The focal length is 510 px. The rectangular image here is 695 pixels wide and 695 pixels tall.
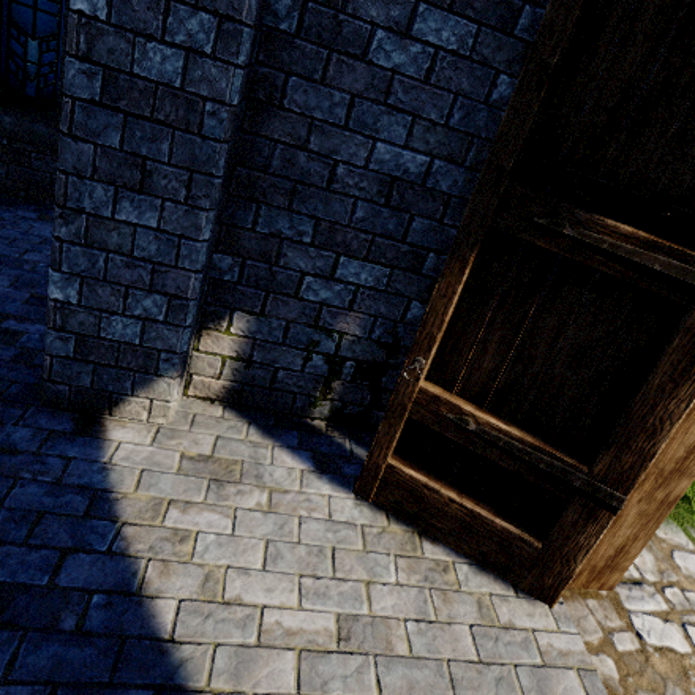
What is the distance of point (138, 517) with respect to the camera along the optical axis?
2837 millimetres

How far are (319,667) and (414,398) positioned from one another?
135 centimetres

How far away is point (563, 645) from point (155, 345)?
2874mm

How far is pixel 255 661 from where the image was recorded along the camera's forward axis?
242 centimetres

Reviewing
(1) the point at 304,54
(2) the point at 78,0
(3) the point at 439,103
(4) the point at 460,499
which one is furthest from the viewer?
(4) the point at 460,499

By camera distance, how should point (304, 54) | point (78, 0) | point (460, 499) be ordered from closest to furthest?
point (78, 0) < point (304, 54) < point (460, 499)

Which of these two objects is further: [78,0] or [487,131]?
[487,131]

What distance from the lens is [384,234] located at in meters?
3.17

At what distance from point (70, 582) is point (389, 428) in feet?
5.63

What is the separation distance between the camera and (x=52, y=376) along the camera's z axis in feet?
10.5

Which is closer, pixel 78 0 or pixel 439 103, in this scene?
pixel 78 0

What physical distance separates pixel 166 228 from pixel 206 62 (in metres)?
0.88

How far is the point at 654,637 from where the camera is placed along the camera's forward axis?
317cm

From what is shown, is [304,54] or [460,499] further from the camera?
[460,499]

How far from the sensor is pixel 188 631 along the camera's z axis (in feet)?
8.01

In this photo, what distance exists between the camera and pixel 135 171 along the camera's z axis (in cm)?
259

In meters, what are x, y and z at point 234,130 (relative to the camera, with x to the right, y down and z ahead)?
(-0.62, -1.20, 2.69)

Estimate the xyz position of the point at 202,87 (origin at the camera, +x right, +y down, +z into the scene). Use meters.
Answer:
(-0.71, -1.29, 2.40)

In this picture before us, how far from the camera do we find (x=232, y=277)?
3.25 m

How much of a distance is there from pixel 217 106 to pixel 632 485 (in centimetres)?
284

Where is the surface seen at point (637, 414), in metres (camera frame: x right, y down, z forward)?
(1.42, 0.32, 2.46)

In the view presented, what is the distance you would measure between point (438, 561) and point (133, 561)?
1.68 meters

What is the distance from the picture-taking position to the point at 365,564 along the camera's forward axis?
2991 millimetres
